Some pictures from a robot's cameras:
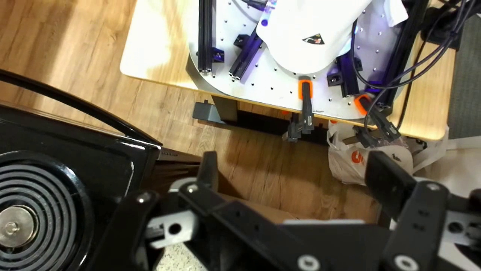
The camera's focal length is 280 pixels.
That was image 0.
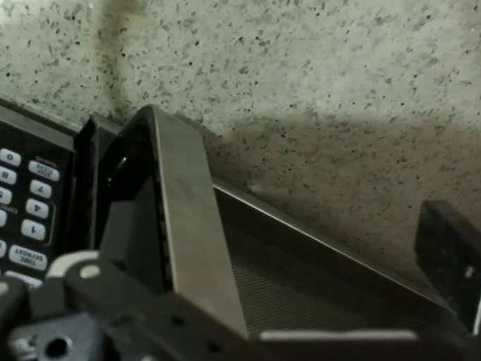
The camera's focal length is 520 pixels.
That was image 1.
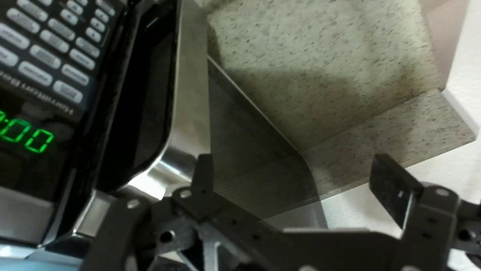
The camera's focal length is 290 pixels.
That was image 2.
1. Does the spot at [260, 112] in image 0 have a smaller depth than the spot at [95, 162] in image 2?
No
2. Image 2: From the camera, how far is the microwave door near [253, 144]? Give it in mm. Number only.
443
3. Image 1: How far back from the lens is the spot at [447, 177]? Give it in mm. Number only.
422
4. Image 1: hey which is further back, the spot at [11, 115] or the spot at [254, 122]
spot at [254, 122]
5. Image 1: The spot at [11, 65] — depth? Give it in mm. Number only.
294
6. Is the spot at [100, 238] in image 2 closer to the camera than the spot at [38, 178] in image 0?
Yes
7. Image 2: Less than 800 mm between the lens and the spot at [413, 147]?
Yes
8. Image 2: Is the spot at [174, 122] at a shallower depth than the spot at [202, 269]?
No
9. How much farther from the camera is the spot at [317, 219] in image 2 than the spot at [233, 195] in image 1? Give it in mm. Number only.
98
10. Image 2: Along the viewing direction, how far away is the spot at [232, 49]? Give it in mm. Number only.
373
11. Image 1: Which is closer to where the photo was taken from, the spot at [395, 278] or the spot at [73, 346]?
spot at [73, 346]
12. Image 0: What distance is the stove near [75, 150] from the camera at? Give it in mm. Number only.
424
